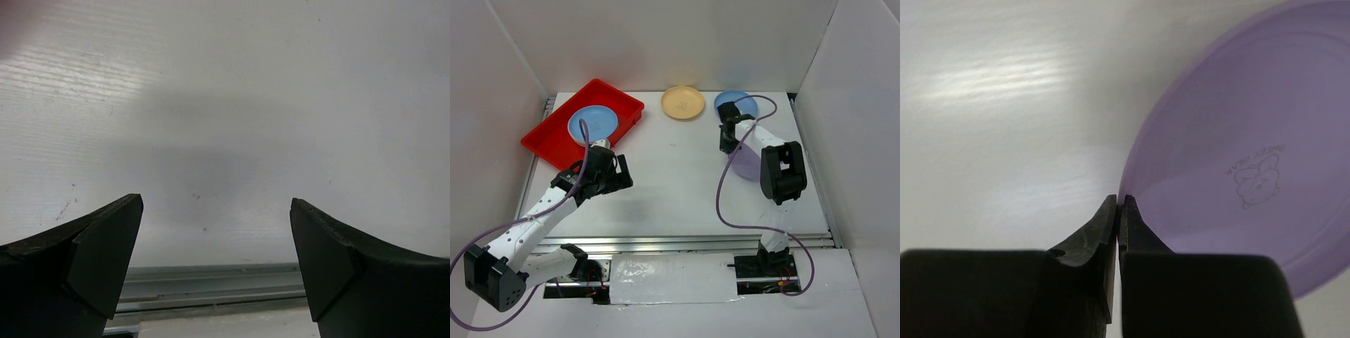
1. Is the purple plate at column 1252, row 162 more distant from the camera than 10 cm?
yep
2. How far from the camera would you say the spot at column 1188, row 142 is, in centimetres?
15.4 cm
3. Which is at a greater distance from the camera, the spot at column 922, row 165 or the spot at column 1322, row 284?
the spot at column 1322, row 284
